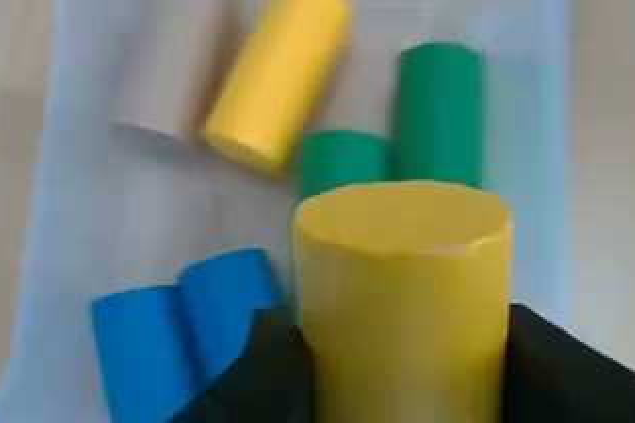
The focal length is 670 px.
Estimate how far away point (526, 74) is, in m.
0.242
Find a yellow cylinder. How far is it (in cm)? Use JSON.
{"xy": [269, 94], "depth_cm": 20.9}
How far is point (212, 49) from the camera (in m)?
0.219
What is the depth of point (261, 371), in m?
0.082
